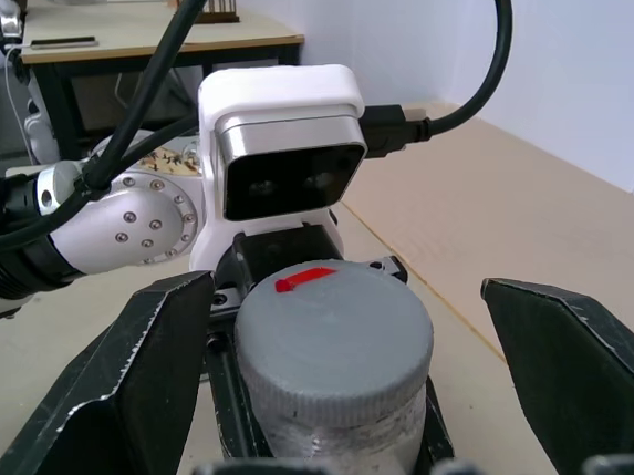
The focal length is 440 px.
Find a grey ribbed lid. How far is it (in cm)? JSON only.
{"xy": [334, 352], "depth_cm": 9.5}
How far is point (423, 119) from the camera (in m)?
0.156
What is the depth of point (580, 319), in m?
0.071
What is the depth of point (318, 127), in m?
0.121
